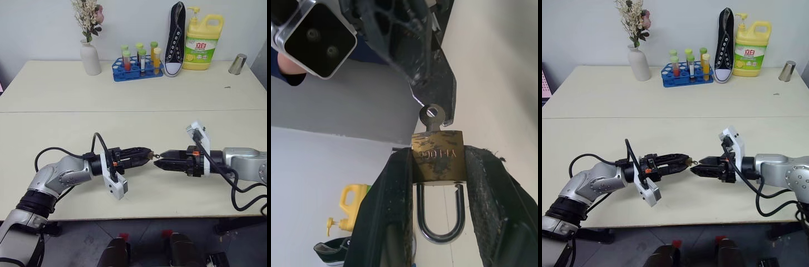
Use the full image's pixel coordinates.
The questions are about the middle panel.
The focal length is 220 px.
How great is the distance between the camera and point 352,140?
91.2 cm

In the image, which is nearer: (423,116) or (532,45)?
(423,116)

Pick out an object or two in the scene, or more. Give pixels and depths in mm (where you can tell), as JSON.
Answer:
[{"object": "silvery shackle", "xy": [440, 222]}, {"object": "key", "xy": [432, 115], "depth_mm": 118}, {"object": "brass padlock", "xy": [438, 158], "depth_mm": 94}]

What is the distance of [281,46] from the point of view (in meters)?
0.147

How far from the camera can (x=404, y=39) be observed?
7.7cm

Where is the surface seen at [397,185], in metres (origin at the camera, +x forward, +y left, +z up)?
(0.069, 0.002, -0.016)

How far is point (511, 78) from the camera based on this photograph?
0.732 feet

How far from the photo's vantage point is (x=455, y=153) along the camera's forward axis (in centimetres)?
9.3

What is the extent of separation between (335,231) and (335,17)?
27.00 inches

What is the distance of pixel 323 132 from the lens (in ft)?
2.944

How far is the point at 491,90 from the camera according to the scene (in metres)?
0.262

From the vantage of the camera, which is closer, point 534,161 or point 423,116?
point 423,116

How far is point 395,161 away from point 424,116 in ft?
0.143

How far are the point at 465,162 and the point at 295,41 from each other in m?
0.131

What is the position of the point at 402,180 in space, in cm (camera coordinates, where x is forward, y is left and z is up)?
(7.1, 0.1, -1.5)

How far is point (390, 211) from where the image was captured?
2.43 inches

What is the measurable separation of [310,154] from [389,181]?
0.863m

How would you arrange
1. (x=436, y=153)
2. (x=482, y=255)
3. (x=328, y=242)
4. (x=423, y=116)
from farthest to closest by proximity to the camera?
(x=328, y=242) → (x=423, y=116) → (x=436, y=153) → (x=482, y=255)
